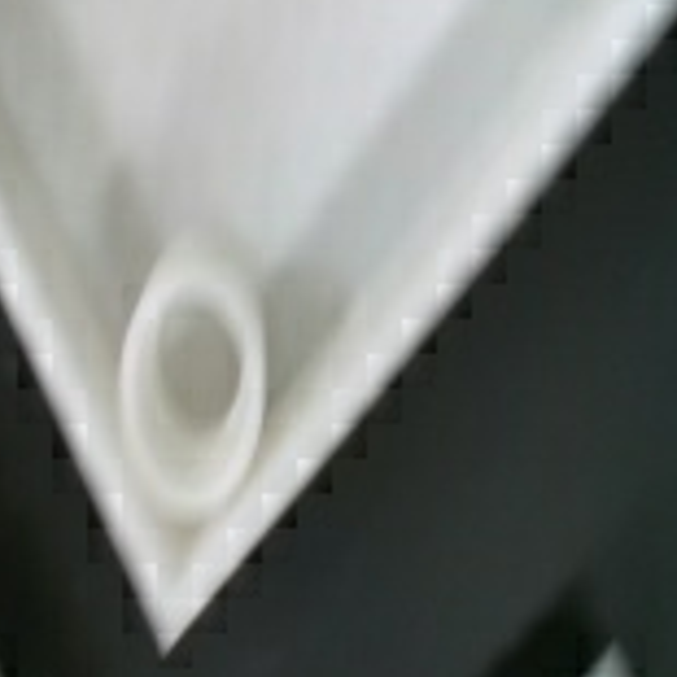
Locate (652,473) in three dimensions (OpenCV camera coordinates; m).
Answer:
(0.089, 0.022, 0.200)

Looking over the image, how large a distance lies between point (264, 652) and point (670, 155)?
0.438 feet

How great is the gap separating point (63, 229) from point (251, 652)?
0.083m

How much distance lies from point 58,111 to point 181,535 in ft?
0.217

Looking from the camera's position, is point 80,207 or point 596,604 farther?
point 596,604

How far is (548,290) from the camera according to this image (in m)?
0.188

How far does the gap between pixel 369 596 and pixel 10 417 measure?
0.101 meters

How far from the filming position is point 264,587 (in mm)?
192

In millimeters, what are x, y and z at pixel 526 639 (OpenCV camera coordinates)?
(55, 49, 203)

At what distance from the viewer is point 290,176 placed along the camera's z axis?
177 mm

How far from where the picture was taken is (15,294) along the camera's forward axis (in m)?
0.146

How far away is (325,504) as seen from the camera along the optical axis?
0.625 feet

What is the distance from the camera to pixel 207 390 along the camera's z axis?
0.183 m

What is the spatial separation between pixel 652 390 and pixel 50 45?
167 mm

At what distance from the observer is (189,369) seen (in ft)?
0.594

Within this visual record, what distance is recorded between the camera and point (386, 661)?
0.199m

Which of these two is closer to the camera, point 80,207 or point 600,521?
point 80,207

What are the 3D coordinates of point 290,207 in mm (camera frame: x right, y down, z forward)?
(-12, -19, 178)

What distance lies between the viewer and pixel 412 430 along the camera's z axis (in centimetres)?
19.0

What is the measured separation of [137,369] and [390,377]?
0.068m
